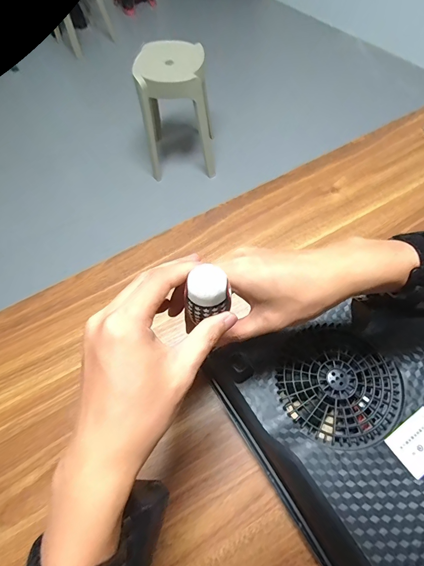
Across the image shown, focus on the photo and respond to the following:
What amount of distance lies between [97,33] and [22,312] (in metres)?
2.339

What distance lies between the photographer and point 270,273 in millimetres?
253

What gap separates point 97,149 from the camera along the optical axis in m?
2.411

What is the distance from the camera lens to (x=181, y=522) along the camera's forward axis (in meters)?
0.333

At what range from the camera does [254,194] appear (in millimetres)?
527

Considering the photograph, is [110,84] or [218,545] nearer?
[218,545]

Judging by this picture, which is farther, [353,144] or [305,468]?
[353,144]

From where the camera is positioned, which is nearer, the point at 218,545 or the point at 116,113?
the point at 218,545

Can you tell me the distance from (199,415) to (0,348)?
27.1cm

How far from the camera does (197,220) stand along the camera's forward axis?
1.658ft

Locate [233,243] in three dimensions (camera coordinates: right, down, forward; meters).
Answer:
(0.032, -0.057, 0.481)

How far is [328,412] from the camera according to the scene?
1.079 ft

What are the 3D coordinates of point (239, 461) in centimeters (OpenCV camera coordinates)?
(3.0, 19.5, 35.6)

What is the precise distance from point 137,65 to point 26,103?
1.373 meters

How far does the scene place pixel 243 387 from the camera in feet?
1.167

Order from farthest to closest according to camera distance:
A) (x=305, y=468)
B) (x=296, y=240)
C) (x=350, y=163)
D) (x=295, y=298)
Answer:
(x=350, y=163) → (x=296, y=240) → (x=305, y=468) → (x=295, y=298)

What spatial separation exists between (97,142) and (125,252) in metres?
2.244

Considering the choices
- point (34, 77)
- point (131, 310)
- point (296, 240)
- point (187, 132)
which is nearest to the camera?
point (131, 310)

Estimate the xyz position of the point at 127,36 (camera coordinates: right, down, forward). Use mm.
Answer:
(-544, -1585, 2115)

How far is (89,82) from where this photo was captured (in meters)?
2.190

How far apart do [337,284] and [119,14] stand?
2630 millimetres

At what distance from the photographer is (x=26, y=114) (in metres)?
2.151

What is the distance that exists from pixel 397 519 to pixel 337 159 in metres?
0.490
